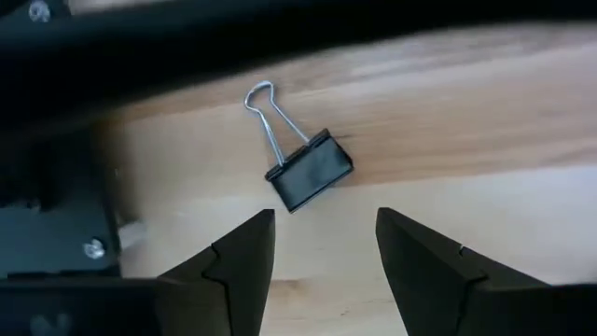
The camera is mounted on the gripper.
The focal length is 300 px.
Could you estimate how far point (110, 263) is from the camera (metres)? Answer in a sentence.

Looking through the camera, point (110, 263) is about 0.140 metres away.

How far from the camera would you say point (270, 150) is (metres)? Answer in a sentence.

The camera is separated from point (270, 150) by 0.141 metres.

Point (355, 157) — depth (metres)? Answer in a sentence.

Point (355, 157) has a depth from the camera of 0.133 metres.

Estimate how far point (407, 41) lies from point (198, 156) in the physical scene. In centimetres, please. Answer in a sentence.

The distance of point (198, 156) from point (407, 41) is about 10.8 centimetres.

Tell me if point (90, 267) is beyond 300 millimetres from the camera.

Nope.

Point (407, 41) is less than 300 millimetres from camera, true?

Yep.

